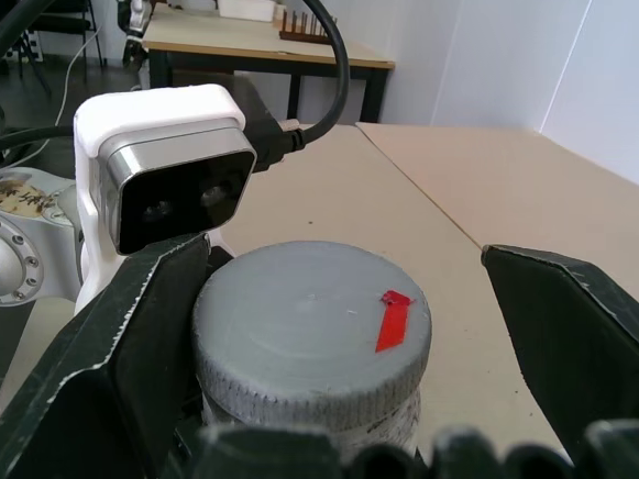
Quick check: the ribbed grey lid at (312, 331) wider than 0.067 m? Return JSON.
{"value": false}
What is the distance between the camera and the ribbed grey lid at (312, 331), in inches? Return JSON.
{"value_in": 2.9}
